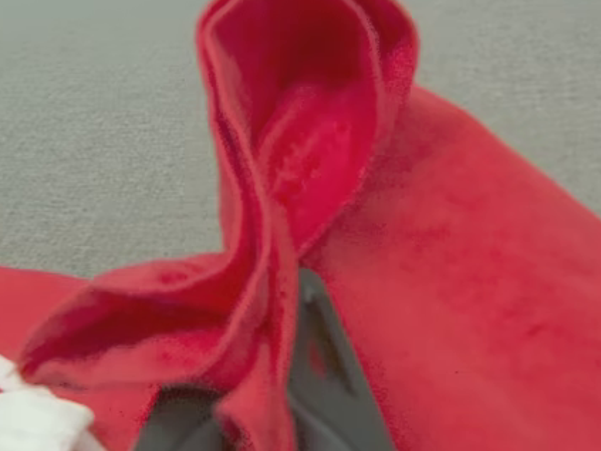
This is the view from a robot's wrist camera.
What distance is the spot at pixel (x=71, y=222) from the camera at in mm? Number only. 264
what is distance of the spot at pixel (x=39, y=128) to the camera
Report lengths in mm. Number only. 325
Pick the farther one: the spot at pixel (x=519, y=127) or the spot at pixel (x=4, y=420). spot at pixel (x=519, y=127)
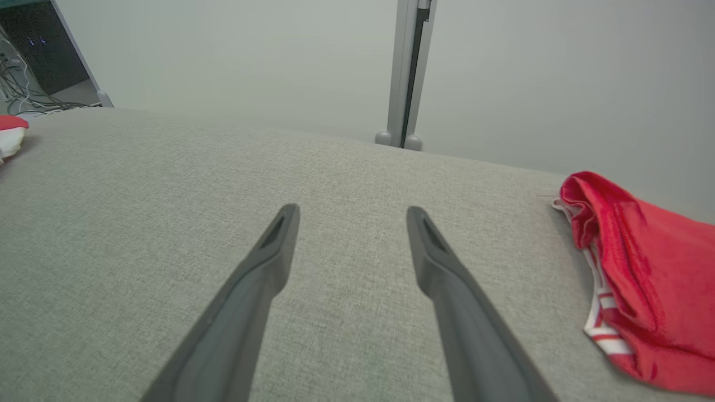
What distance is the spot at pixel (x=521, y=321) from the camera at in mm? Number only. 168
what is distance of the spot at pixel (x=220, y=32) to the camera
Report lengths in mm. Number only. 610
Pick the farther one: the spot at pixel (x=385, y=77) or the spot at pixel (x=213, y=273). spot at pixel (x=385, y=77)
